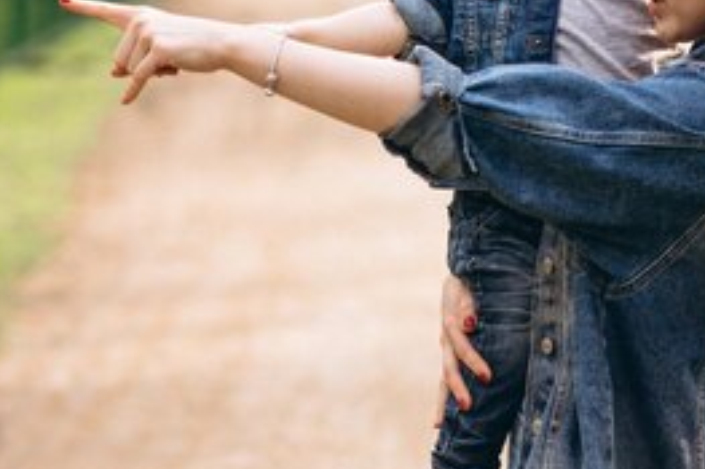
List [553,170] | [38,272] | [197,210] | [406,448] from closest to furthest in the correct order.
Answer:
1. [553,170]
2. [406,448]
3. [38,272]
4. [197,210]

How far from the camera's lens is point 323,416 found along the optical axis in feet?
25.5

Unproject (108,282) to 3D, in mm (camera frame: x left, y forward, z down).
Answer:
(1043, 10071, 206)

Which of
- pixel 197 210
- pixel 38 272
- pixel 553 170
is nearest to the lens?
pixel 553 170

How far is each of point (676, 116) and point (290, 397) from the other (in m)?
5.30

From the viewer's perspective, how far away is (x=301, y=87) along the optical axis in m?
2.88

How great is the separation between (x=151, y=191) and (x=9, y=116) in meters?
3.18

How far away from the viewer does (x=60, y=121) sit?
15.3 metres

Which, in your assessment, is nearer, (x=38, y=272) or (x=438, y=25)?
(x=438, y=25)

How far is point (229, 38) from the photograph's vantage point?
2860 millimetres

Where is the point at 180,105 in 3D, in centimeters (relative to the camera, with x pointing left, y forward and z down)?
(123, 1694, -93)

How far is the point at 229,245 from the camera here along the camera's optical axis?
11.2 m

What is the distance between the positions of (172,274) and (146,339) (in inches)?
55.1

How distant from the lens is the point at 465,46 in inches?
122

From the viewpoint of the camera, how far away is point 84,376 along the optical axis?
327 inches

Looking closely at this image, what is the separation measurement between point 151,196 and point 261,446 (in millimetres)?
5230

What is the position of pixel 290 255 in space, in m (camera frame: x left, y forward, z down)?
(0.29, 10.90, 0.10)

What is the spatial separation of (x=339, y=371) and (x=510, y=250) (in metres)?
5.38

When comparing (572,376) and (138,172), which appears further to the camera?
(138,172)

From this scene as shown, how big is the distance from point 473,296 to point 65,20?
18.7 metres

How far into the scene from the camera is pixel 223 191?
1285 cm

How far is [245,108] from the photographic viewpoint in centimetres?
1689

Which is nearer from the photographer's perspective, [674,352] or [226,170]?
[674,352]
